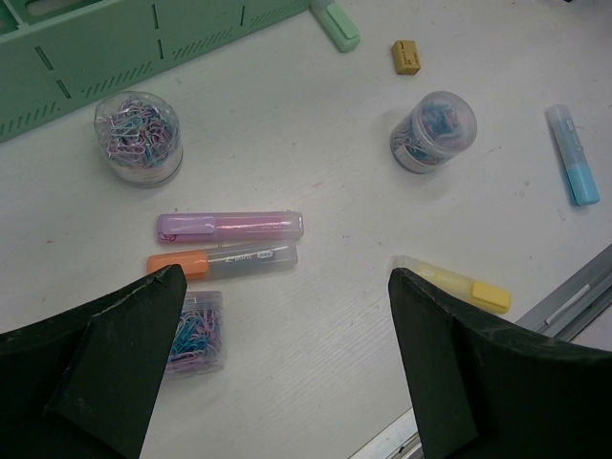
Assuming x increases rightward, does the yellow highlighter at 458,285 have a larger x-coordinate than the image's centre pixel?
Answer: yes
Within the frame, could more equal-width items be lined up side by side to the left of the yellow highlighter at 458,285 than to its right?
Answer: yes
